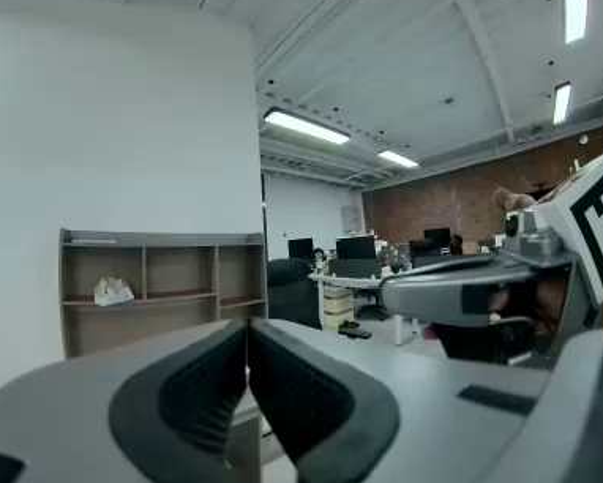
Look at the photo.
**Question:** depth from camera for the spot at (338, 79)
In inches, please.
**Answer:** approx. 83.5 inches

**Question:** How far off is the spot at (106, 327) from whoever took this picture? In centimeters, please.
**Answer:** approx. 74.7 centimeters

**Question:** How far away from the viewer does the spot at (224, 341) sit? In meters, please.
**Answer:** approx. 0.091 meters

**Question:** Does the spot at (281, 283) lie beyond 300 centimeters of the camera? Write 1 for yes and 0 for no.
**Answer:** 0

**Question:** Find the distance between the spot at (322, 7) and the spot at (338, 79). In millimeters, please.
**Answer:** approx. 926 millimeters

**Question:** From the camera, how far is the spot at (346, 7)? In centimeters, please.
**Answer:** approx. 123.1 centimeters

